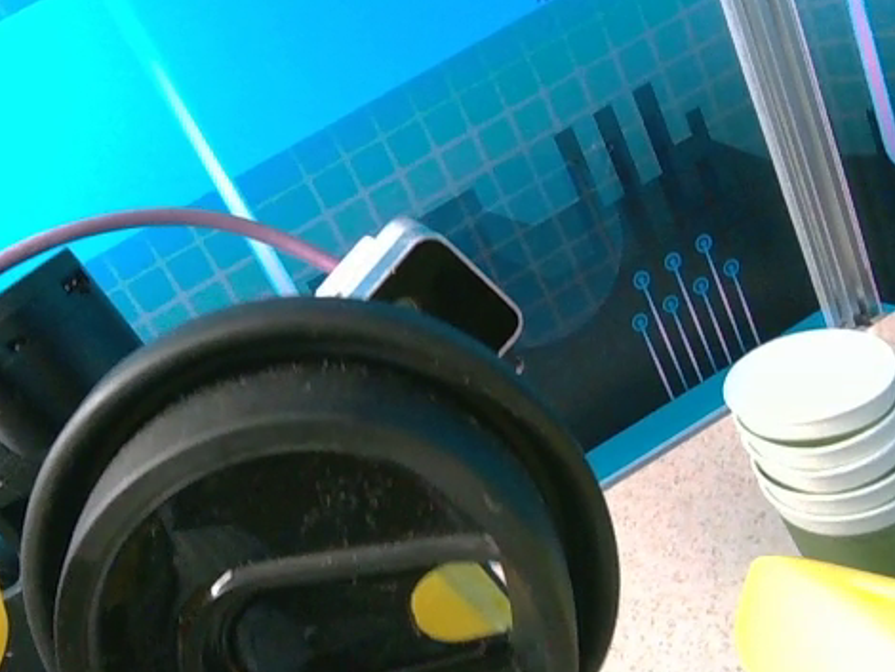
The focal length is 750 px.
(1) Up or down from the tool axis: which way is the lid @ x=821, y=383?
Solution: down
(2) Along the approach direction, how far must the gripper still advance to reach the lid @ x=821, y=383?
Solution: 0.292 metres
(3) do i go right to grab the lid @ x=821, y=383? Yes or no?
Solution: yes
